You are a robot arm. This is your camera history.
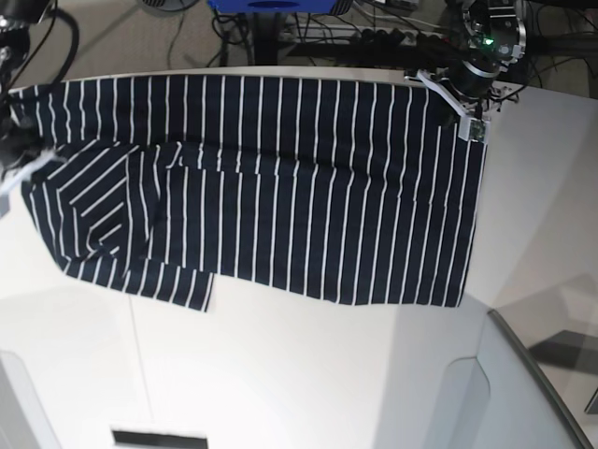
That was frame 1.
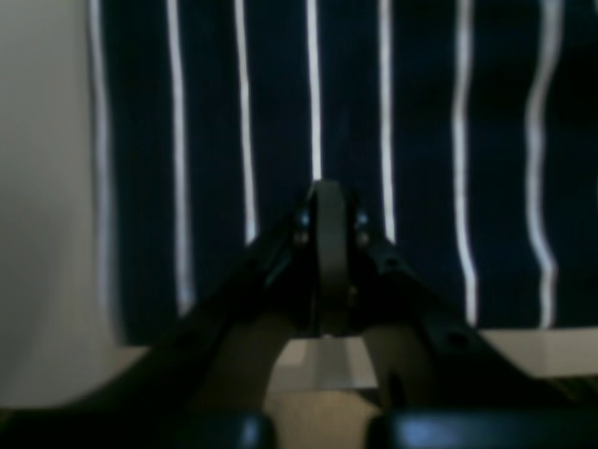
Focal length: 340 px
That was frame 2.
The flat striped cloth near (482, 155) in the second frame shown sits 132 millimetres from the camera.
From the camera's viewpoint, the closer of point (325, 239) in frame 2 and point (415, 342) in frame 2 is point (415, 342) in frame 2.
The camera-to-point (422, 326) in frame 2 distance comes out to 63 millimetres.
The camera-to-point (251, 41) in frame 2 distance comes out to 132 millimetres.
